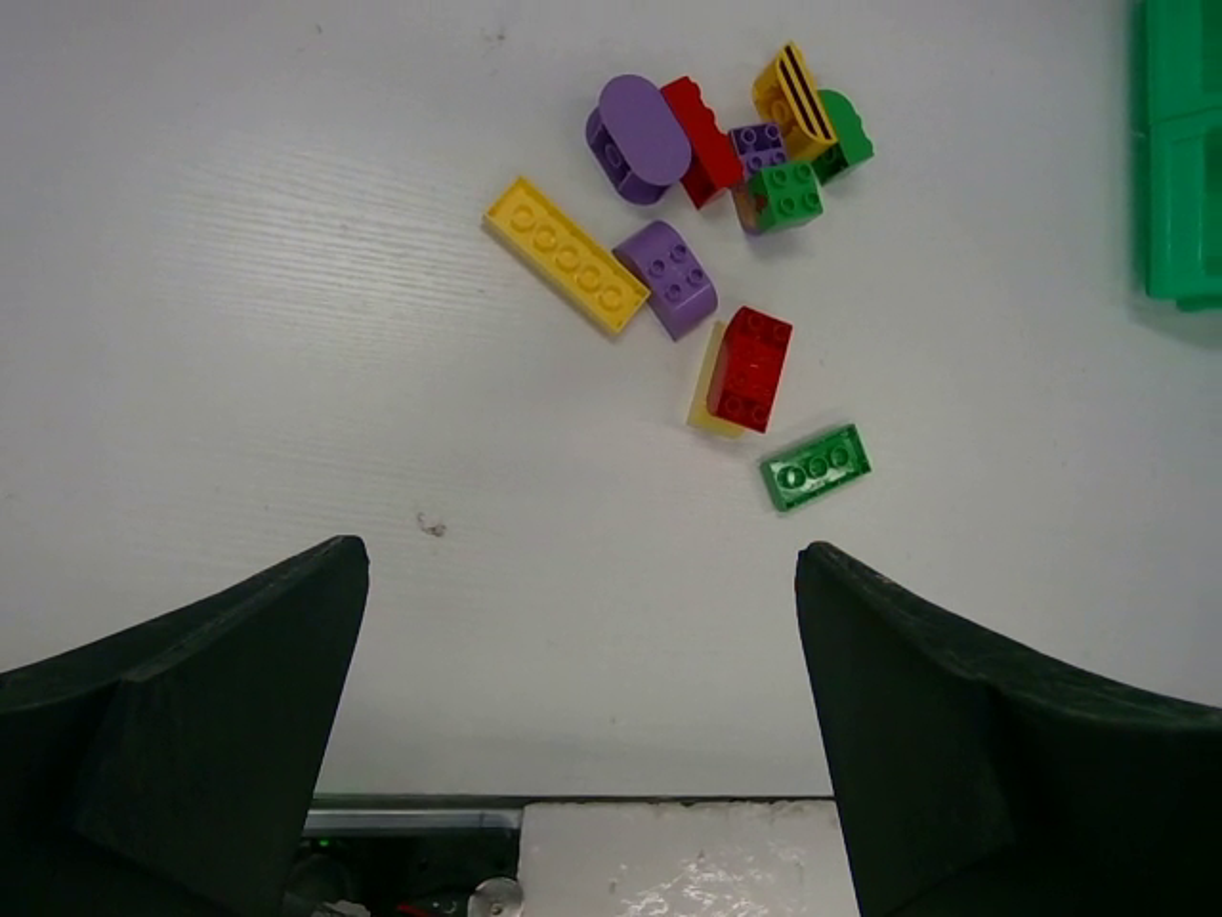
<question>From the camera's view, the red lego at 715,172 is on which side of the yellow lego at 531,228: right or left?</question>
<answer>right</answer>
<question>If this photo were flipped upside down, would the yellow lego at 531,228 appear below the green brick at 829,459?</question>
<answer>yes</answer>
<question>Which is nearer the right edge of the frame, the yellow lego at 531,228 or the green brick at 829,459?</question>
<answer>the green brick</answer>
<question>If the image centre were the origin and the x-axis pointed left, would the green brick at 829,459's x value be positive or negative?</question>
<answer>negative</answer>
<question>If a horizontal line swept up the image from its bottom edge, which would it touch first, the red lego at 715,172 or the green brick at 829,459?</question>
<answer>the green brick</answer>
